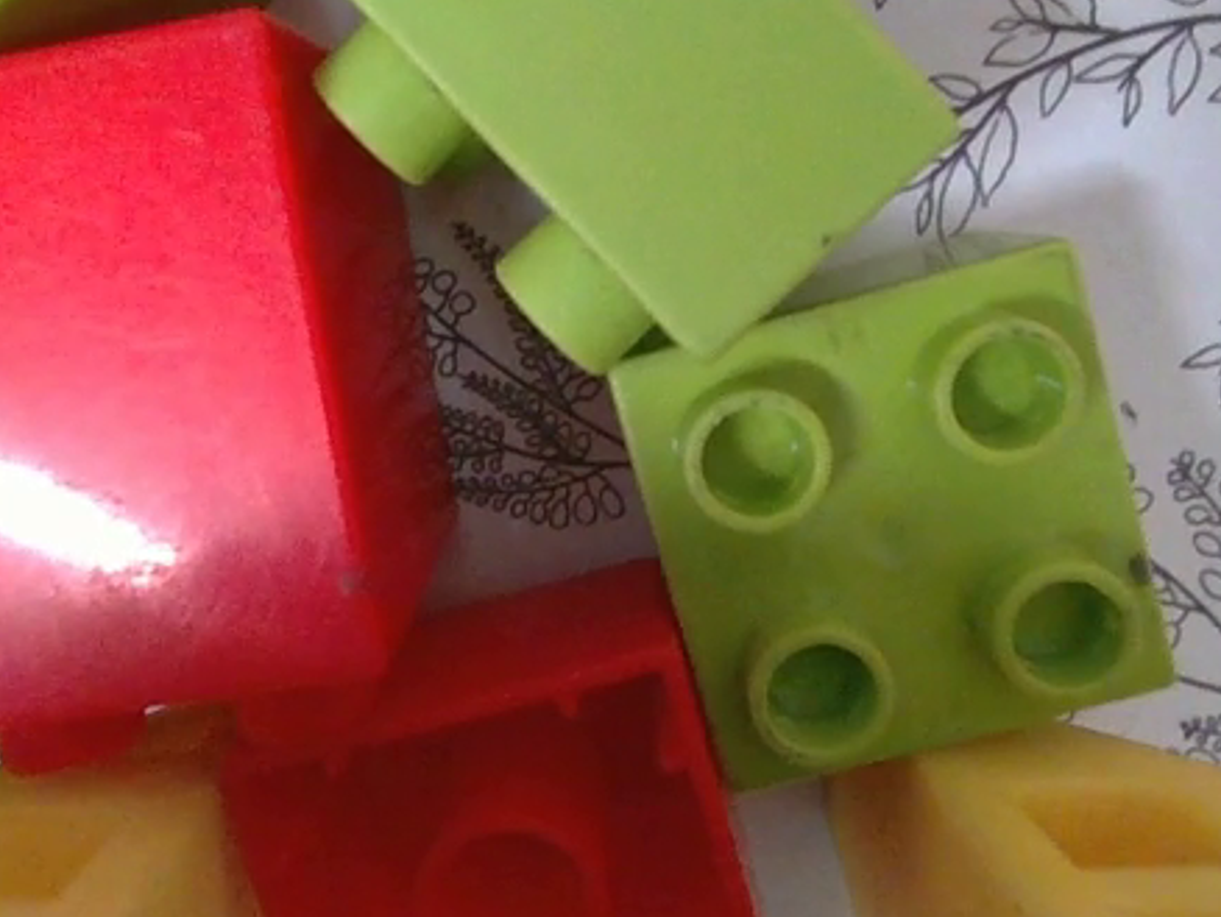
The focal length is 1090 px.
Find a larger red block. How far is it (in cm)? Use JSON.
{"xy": [76, 372], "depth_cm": 6.1}
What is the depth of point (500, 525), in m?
0.093
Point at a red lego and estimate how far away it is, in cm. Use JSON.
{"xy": [466, 759], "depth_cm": 7.4}
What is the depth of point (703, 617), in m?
0.073
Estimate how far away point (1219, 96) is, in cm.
8.6
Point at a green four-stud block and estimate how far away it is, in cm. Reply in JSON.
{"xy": [885, 511], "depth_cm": 7.1}
